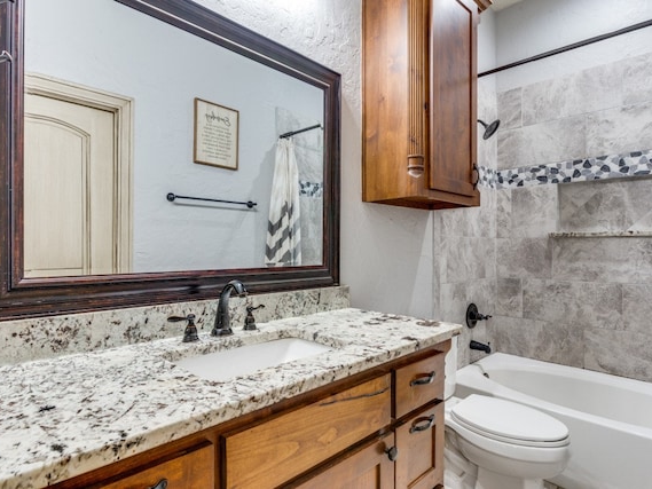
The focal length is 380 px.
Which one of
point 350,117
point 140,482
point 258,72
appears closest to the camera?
point 140,482

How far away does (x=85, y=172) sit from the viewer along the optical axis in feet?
3.20

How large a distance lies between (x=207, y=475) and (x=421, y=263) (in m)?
1.61

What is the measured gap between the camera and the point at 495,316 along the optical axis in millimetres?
2662

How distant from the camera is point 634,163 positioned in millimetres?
2108

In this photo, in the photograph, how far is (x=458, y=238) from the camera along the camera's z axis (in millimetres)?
2320

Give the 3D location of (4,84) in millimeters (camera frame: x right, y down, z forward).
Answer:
(-714, -356, 856)

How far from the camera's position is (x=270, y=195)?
4.59 feet

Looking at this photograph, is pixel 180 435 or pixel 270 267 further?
pixel 270 267

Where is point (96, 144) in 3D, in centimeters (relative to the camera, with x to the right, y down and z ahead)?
(-59, -26, 99)

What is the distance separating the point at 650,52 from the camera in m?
2.08

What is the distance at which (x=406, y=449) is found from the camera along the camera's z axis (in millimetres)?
1069

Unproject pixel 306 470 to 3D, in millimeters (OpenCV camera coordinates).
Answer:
(-40, 471, 793)

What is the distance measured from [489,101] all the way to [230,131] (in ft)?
6.81

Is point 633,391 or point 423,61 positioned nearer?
point 423,61

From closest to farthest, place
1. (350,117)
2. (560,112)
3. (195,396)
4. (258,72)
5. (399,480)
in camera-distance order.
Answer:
(195,396)
(399,480)
(258,72)
(350,117)
(560,112)

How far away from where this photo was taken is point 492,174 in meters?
2.62

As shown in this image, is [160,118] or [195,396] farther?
[160,118]

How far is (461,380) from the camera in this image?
2.12 m

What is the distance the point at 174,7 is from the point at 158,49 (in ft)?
0.47

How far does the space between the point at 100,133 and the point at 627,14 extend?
9.27 ft

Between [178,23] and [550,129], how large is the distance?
7.54 ft

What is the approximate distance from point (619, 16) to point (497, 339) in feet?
6.99
